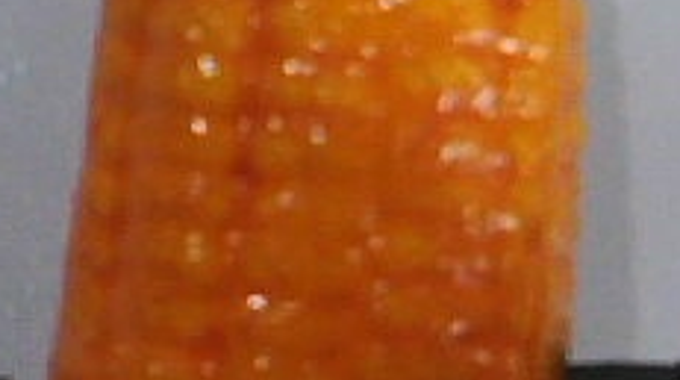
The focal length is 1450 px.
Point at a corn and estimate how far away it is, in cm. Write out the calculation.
Location: (319, 210)
Edges: (86, 145), (579, 215)
Size in pixels = sqrt((579 - 86)**2 + (215 - 145)**2) = 498 px
True size ~ 3.6 cm
Depth = focal length * true size / size in pixels = 1450 * 3.6 / 498 = 10.5 cm
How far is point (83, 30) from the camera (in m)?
0.150
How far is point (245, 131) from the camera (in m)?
0.097
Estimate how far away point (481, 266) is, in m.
0.098
